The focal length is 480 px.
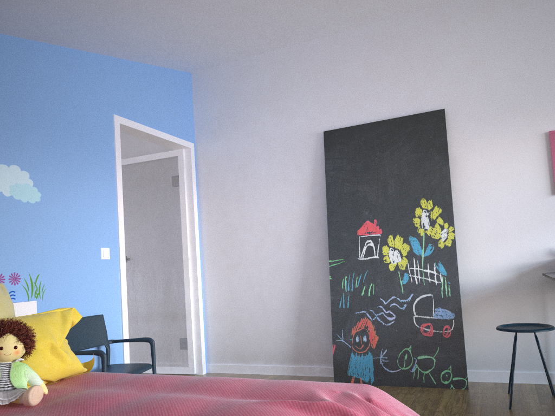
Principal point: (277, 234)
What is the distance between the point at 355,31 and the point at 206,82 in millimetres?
1462

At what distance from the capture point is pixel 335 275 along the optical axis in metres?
3.77

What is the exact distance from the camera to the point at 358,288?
145 inches

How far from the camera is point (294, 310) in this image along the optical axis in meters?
4.06

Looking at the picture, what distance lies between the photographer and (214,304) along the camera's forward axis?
439cm

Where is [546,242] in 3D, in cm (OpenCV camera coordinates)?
(185, 6, 330)

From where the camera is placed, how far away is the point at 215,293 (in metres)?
4.39

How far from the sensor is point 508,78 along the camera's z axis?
11.3 ft

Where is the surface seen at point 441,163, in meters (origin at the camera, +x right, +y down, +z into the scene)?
(1.21, -0.52, 3.54)

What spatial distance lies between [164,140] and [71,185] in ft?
3.81

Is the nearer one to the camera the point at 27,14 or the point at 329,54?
the point at 27,14

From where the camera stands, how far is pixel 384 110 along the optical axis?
150 inches

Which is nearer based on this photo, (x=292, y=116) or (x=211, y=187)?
(x=292, y=116)

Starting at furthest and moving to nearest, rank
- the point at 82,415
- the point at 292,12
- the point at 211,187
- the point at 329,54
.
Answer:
the point at 211,187, the point at 329,54, the point at 292,12, the point at 82,415

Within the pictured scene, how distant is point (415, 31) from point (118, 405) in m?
3.41

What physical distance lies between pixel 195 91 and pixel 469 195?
8.70ft

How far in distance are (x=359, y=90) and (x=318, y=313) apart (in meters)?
1.86

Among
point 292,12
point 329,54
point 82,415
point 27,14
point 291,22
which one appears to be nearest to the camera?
point 82,415

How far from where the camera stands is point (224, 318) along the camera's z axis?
14.2 feet

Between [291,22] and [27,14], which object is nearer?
[27,14]

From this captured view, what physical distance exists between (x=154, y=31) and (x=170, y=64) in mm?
940

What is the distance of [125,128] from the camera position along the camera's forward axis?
148 inches

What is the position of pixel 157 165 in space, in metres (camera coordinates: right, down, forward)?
(-1.14, -0.66, 4.57)
